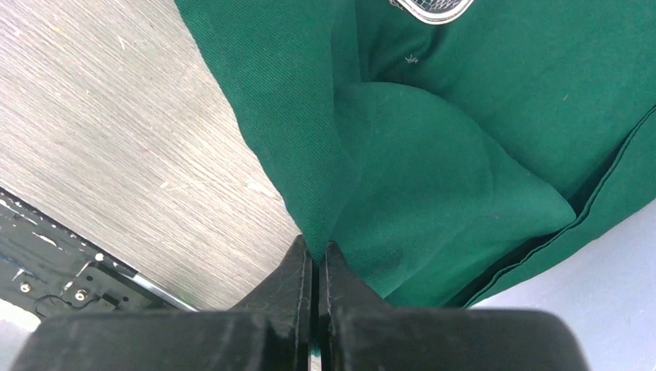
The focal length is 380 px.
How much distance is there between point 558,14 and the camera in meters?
0.333

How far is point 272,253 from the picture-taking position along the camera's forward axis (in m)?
0.390

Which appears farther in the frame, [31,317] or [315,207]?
[31,317]

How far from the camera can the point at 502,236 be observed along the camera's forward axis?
35.7 cm

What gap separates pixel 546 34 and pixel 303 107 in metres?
0.308

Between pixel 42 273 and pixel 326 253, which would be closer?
pixel 326 253

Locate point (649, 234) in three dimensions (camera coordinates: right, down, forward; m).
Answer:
(0.336, 0.052, 0.394)

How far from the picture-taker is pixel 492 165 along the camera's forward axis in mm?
327

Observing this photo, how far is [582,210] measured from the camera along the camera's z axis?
0.395 metres

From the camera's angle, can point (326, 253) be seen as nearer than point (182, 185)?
Yes

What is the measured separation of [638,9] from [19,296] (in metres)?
0.645

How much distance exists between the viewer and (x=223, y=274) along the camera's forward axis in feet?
1.289

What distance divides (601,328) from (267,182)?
36.0cm

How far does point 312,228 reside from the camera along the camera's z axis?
137 millimetres

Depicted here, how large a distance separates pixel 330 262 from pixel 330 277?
0.012m

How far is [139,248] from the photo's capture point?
372mm

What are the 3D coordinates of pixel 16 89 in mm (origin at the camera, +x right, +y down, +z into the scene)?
(-256, -78, 309)

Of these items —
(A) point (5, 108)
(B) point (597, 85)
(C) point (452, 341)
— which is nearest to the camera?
(C) point (452, 341)

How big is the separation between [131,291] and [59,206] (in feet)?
0.354

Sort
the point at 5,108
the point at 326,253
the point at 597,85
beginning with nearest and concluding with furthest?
the point at 326,253, the point at 5,108, the point at 597,85

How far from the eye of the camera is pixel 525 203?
0.341 meters

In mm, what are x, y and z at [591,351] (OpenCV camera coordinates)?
(258, 162, 364)
